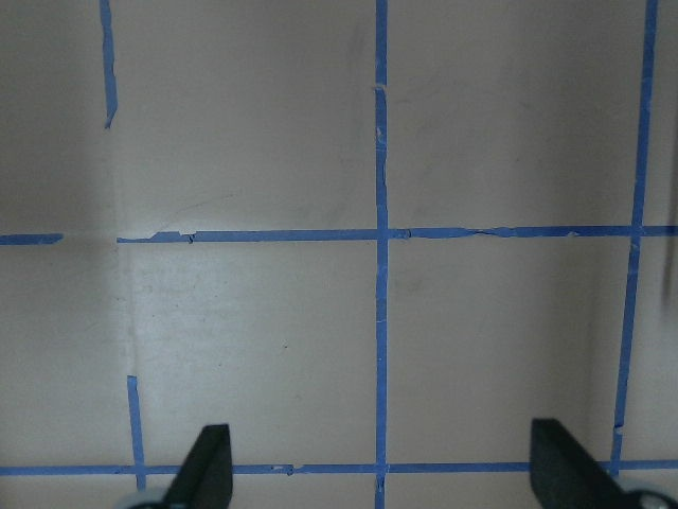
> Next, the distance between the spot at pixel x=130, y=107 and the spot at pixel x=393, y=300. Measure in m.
0.300 m
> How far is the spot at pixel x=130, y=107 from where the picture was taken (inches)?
17.4 in
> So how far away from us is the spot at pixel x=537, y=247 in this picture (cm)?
46.1 cm
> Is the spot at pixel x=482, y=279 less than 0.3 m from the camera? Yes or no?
no
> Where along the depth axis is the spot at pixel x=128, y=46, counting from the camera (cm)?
43.4 cm
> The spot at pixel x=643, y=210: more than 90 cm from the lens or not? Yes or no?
no
